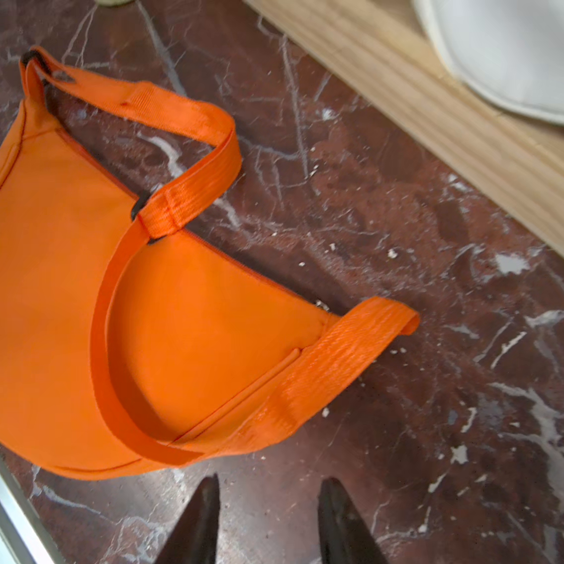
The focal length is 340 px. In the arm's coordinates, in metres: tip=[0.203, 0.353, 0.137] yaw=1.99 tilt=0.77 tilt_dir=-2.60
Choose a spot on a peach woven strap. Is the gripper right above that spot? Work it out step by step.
Peach woven strap: pixel (140, 102)
Spot straight below the gripper: (292, 447)
Gap right in the image ≈ -0.125 m
Gap up in the image ≈ 0.256 m
Image right, in the arm's axes = (cos(yaw), sin(yaw)) = (cos(1.99), sin(1.99)) = (-0.407, 0.913)
Image up, in the arm's axes = (-sin(yaw), cos(yaw)) = (-0.913, -0.407)
Move = gap right * image right + gap up * image up = -0.125 * (-0.407, 0.913) + 0.256 * (-0.913, -0.407) = (-0.183, -0.218) m
New position = tip + move = (0.203, 0.353) + (-0.183, -0.218) = (0.020, 0.135) m
Distance to move = sqrt((-0.183)^2 + (-0.218)^2) = 0.285 m
Lined up (within 0.02 m)? 0.285 >= 0.02, so no
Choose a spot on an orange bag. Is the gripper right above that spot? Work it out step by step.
Orange bag: pixel (120, 351)
Spot straight below the gripper: (292, 447)
Gap right in the image ≈ -0.102 m
Gap up in the image ≈ 0.053 m
Image right, in the arm's axes = (cos(yaw), sin(yaw)) = (cos(1.99), sin(1.99)) = (-0.407, 0.913)
Image up, in the arm's axes = (-sin(yaw), cos(yaw)) = (-0.913, -0.407)
Move = gap right * image right + gap up * image up = -0.102 * (-0.407, 0.913) + 0.053 * (-0.913, -0.407) = (-0.007, -0.115) m
New position = tip + move = (0.203, 0.353) + (-0.007, -0.115) = (0.196, 0.238) m
Distance to move = sqrt((-0.007)^2 + (-0.115)^2) = 0.115 m
Lined up (within 0.02 m)? 0.115 >= 0.02, so no
